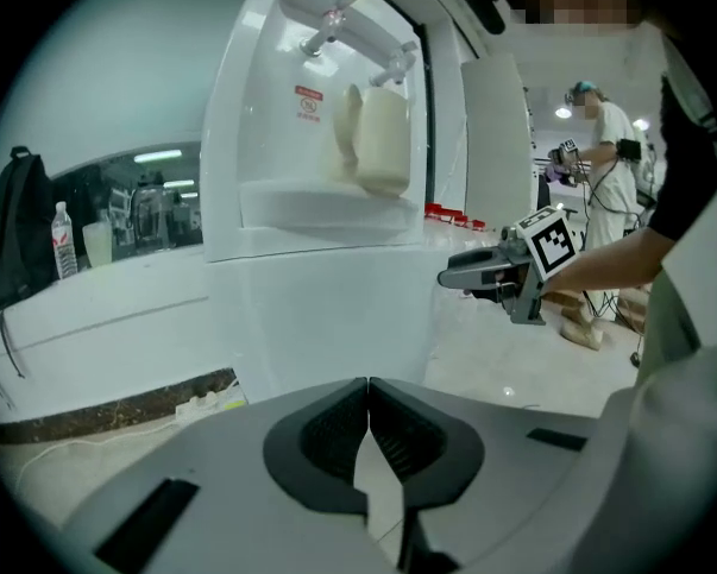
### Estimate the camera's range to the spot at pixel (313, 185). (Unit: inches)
About 4.8 inches

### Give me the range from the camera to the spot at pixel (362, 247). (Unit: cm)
About 19.9 centimeters

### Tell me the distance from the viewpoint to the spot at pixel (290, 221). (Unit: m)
About 0.134 meters

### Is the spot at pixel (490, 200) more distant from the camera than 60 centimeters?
Yes

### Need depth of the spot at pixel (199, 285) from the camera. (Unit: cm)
About 30.8 centimeters

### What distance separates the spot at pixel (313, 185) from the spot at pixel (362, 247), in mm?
About 91 millimeters

